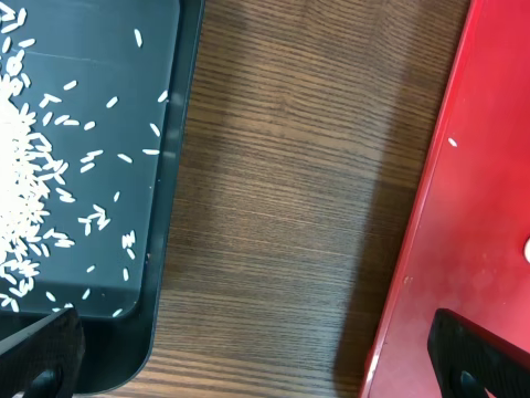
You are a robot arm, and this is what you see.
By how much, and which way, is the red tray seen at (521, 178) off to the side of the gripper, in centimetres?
right 15.4 cm
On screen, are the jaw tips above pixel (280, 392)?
yes
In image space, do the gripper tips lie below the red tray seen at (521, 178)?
yes
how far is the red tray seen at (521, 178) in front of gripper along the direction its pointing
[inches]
about 4.8 in
